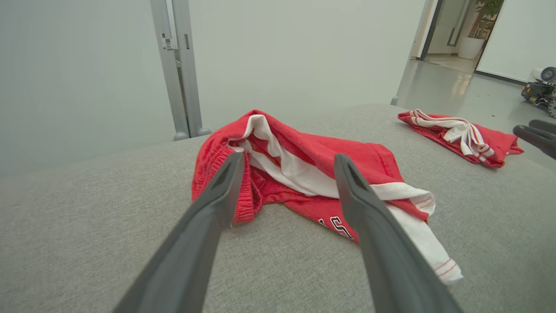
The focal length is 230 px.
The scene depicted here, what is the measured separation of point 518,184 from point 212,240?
470 mm

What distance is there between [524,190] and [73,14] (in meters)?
0.864

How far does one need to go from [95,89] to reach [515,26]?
403.5 cm

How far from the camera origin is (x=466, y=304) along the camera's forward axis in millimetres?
179

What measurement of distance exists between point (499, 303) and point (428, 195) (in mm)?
106

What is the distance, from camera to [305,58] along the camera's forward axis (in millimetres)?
743

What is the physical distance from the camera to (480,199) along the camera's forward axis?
286 mm

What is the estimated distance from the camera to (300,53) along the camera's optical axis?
0.724m

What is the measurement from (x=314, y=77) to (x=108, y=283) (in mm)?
784

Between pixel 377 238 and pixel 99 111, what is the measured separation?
67.0cm

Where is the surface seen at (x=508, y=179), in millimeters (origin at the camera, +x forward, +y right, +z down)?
(332, 364, 37)

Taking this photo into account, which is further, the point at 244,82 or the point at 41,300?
the point at 244,82

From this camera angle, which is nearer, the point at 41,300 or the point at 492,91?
the point at 41,300

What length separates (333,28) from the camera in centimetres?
73.9

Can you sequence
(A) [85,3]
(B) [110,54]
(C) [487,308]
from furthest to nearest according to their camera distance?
(B) [110,54], (A) [85,3], (C) [487,308]

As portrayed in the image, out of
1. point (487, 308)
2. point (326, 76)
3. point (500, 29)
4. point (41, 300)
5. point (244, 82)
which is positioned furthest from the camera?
point (500, 29)

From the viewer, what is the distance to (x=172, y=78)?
1.903ft

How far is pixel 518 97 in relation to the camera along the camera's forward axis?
2166mm

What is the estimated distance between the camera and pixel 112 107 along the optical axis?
1.781 feet

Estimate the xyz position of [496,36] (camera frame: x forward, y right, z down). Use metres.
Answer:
(2.602, 2.781, -1.525)

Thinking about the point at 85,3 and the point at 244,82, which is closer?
the point at 85,3

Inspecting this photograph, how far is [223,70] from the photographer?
2.074 ft

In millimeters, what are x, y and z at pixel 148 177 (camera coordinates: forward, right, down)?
(279, -161, 26)
